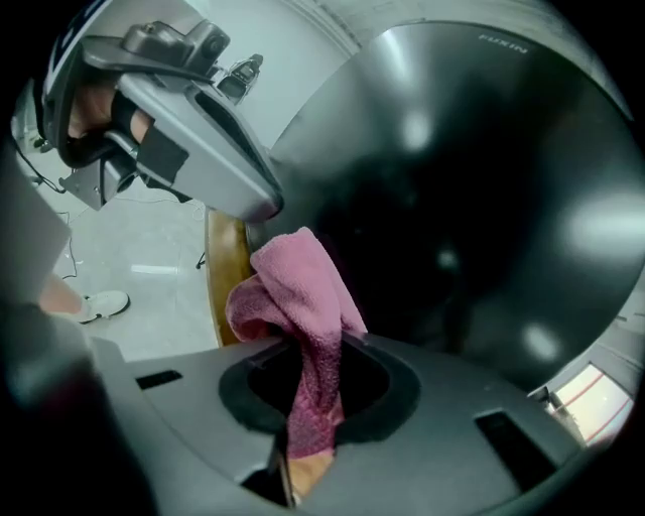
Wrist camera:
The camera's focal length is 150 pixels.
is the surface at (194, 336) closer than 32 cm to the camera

no

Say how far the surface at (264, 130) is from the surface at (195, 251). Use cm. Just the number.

278.8

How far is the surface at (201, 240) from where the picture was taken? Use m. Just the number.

1.006

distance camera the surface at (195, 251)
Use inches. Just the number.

36.7

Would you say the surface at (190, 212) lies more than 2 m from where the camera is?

no

